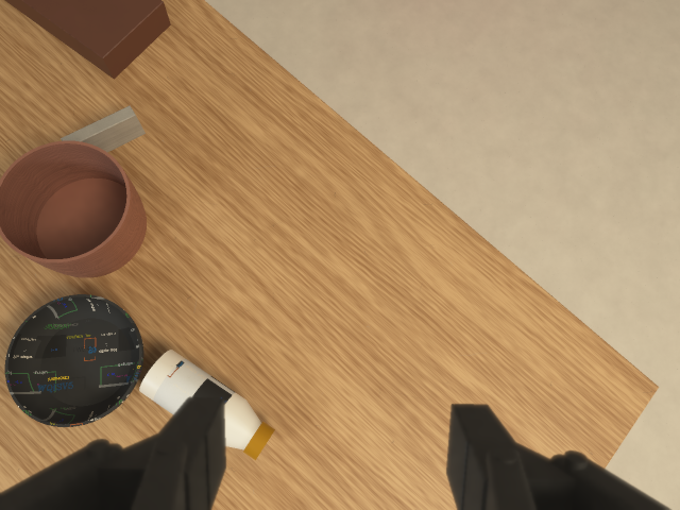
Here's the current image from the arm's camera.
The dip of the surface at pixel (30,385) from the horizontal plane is 53 degrees.
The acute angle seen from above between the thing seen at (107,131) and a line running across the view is 33 degrees.
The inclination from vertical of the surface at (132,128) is 0 degrees.
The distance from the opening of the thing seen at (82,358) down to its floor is 3 centimeters.
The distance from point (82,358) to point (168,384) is 10 centimeters.
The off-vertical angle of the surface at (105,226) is 90 degrees.
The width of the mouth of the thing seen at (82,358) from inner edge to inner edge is 11 centimeters.
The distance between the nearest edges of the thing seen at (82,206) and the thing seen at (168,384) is 10 centimeters.
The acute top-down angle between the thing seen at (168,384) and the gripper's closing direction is 31 degrees.
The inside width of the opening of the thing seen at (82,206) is 11 centimeters.
